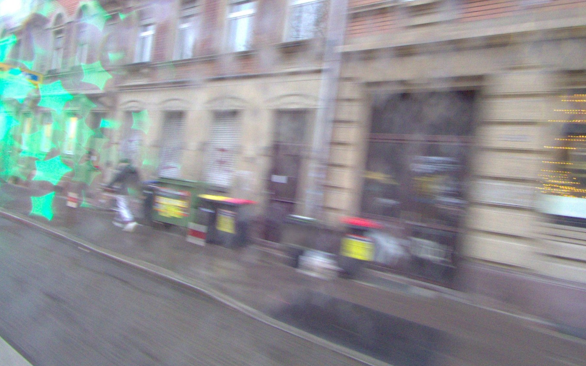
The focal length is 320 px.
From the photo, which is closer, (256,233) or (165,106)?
(256,233)

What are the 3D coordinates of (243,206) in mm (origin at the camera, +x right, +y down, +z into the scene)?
(-1098, 500, 7059)

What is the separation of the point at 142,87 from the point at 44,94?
389 cm

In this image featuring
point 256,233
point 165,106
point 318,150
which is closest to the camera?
point 318,150

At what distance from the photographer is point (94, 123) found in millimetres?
11678

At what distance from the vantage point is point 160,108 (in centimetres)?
956

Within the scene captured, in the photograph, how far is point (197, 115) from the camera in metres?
8.74

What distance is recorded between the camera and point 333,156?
6.60 meters

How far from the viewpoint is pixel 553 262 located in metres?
4.96

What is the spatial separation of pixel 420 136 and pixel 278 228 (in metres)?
3.56

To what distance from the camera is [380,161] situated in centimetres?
656

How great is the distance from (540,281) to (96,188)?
1235cm

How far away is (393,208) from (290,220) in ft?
6.81

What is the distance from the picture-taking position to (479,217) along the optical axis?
538 cm

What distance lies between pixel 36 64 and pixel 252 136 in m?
13.5

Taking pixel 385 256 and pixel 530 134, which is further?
pixel 385 256

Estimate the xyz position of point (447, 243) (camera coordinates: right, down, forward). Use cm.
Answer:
(282, 106, 586)

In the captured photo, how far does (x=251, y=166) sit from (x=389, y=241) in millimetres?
3559

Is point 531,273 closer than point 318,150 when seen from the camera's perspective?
Yes

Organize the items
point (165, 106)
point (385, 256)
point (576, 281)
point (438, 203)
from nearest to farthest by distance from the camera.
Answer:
point (576, 281), point (438, 203), point (385, 256), point (165, 106)

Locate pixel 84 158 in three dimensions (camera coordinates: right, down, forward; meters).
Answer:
(-7.64, -0.84, 11.57)

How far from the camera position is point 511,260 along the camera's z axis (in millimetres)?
5033

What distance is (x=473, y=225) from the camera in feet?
17.9
